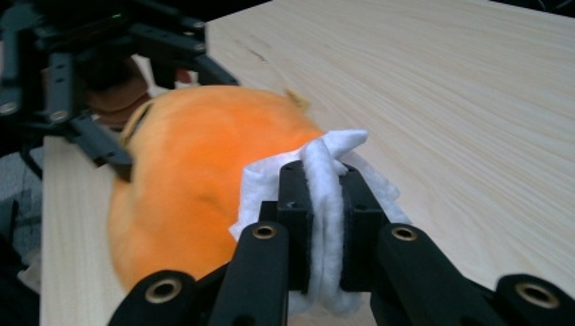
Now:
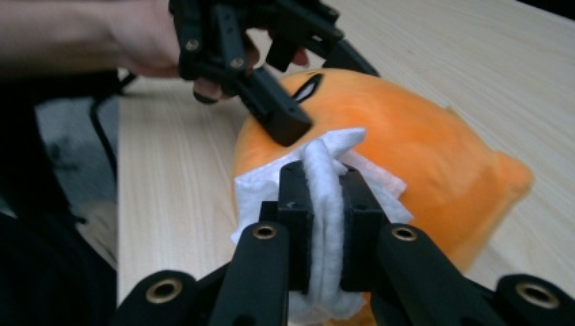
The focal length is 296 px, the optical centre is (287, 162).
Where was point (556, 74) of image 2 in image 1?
[454, 45]
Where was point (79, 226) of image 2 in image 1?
[20, 273]
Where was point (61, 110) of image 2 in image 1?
[15, 163]
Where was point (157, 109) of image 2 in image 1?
hidden
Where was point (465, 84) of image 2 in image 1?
[376, 67]
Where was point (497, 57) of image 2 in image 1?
[404, 38]
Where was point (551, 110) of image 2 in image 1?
[450, 77]
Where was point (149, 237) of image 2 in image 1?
[74, 264]
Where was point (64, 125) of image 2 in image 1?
[20, 178]
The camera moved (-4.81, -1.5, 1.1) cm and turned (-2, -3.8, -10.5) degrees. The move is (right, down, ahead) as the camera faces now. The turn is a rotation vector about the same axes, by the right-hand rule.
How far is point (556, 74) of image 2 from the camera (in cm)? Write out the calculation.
Match in image 1: (454, 45)
Lens distortion: small
With the camera's turn undone = (454, 45) rotated by (2, 3.8, 10.5) degrees = (504, 64)
Parallax in x = 504 - 556 = -52 px
Pixels from centre = 504 - 287 = 217 px
Depth = (focal length × move right - pixels from centre × move ahead) / parallax = (296 × (-4.81) - 217 × 1.1) / (-52) = (-1423.76 - 238.7) / (-52) = -1662.46 / (-52) = 32.0 cm
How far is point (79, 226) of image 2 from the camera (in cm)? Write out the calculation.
Match in image 1: (20, 273)
Lens distortion: small
With the camera's turn undone = (20, 273) rotated by (2, 3.8, 10.5) degrees = (42, 210)
Parallax in x = 42 - 79 = -37 px
Pixels from centre = 42 - 287 = -245 px
Depth = (focal length × move right - pixels from centre × move ahead) / parallax = (296 × (-4.81) - (-245) × 1.1) / (-37) = (-1423.76 - (-269.5)) / (-37) = -1154.26 / (-37) = 31.2 cm
